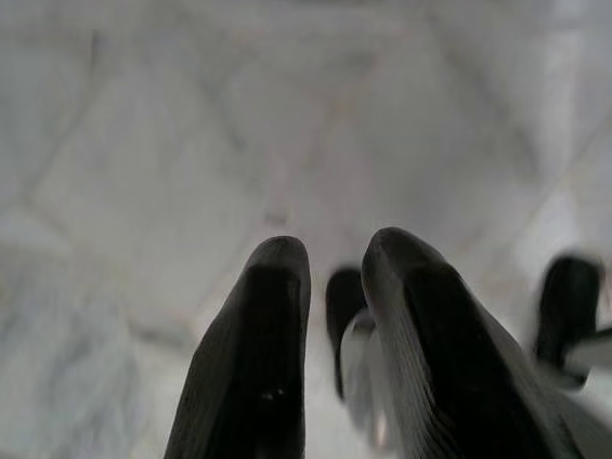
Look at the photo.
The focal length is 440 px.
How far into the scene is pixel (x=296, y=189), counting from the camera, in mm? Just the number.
660

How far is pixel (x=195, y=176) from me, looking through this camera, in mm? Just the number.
667

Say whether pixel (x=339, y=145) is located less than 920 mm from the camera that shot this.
Yes

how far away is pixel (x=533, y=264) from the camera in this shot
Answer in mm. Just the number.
654

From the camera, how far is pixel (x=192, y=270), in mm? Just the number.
674

